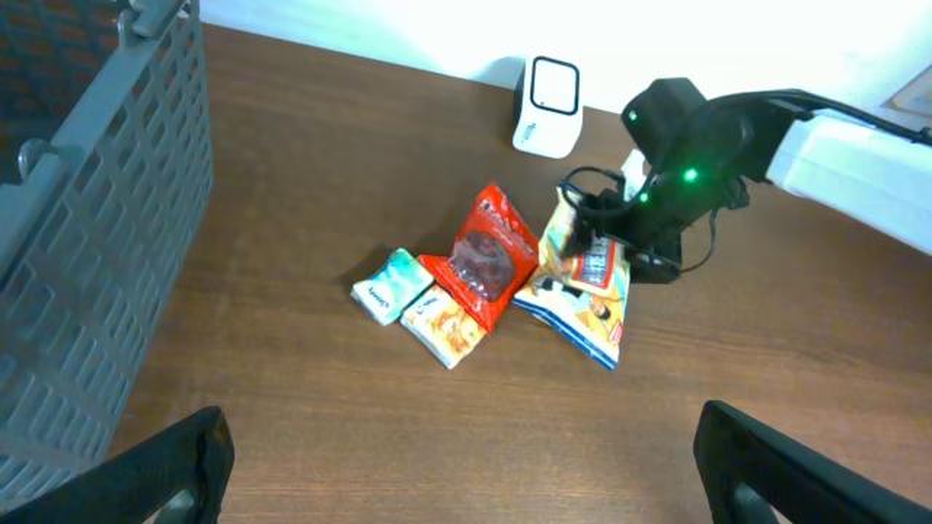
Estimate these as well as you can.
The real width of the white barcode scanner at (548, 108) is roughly 3.7 in.
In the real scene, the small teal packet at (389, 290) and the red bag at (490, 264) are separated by 4.6 in, point to point.
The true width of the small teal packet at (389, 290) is 1.9 in.
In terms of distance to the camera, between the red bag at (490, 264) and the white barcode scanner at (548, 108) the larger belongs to the white barcode scanner.
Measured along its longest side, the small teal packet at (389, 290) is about 3.0 in.
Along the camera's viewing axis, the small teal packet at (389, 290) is 19.2 in out.
